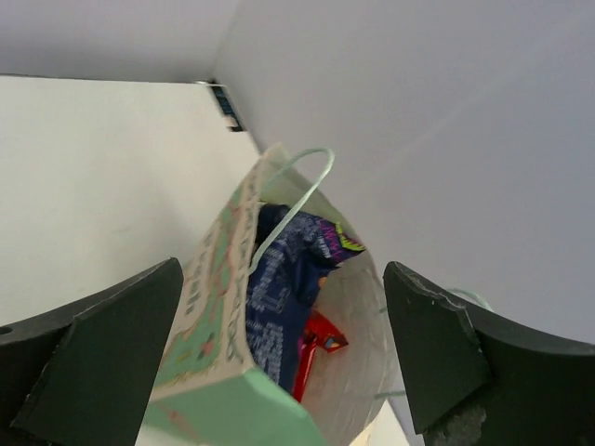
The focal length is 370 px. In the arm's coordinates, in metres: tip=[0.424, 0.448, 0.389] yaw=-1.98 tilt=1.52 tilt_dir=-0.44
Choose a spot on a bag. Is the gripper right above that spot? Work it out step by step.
Bag: at (214, 399)
Spot straight below the gripper: (116, 404)
Offset right in the picture ~ 0.034 m
Offset up in the picture ~ -0.023 m
Picture right, in the arm's axes = (cos(yaw), sin(yaw)) = (cos(-1.98), sin(-1.98)) = (-0.398, -0.917)
Picture up, in the arm's axes = (-sin(yaw), cos(yaw)) = (0.917, -0.398)
Move = offset right * picture right + offset up * picture up = 0.034 * (-0.398, -0.917) + (-0.023) * (0.917, -0.398) = (-0.035, -0.022) m
Target = tip + move = (0.424, 0.448) + (-0.035, -0.022) = (0.389, 0.426) m
Distance to move = sqrt((-0.035)**2 + (-0.022)**2) = 0.041 m
Lined up (within 0.02 m)? 0.041 >= 0.02, so no
